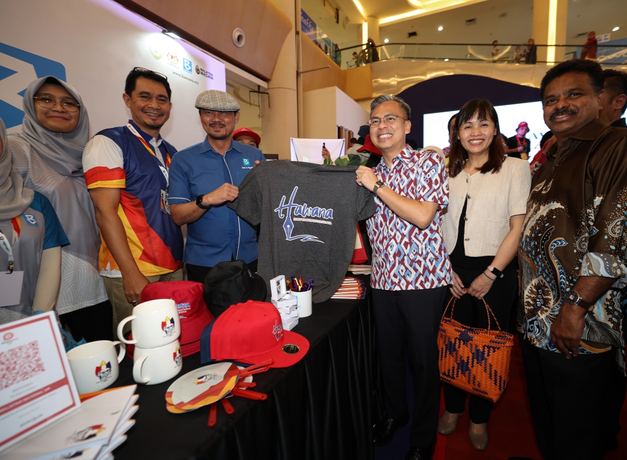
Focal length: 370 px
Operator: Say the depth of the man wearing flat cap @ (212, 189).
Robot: 182 cm
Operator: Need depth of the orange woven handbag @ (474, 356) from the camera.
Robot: 159 cm
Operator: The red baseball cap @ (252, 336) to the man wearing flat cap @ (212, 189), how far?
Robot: 93 cm
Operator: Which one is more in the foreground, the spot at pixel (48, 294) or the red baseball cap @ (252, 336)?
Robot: the red baseball cap @ (252, 336)
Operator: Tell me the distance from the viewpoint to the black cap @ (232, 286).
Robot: 125 cm
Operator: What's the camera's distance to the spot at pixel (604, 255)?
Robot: 116 cm
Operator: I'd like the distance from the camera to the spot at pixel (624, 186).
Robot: 116 cm
